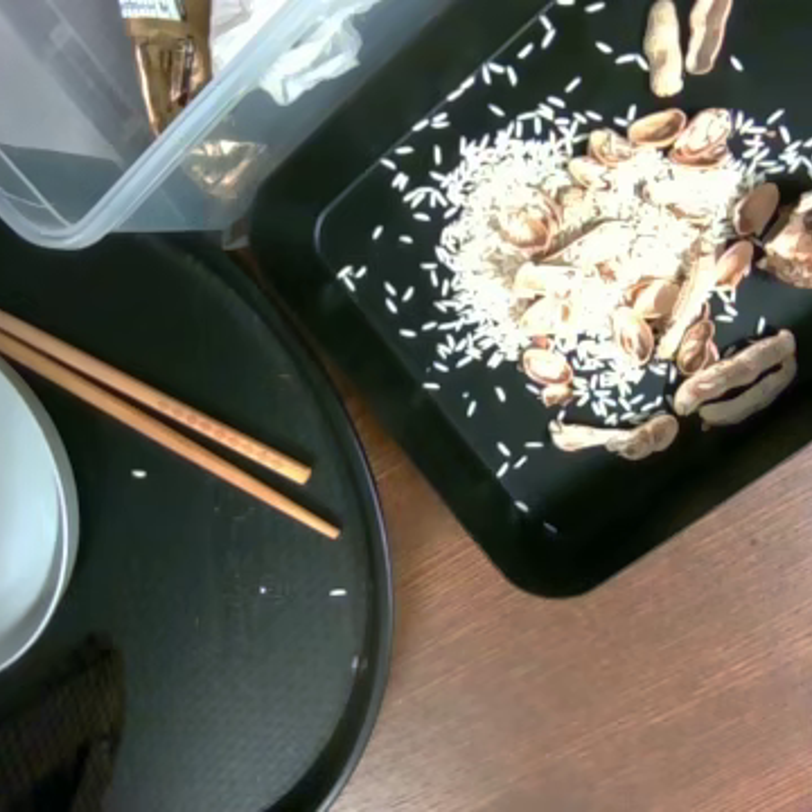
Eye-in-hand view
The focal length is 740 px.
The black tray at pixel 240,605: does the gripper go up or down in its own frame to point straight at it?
down
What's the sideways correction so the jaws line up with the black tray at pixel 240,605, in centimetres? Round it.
left by 11
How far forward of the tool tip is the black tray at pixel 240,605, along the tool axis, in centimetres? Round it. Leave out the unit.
19
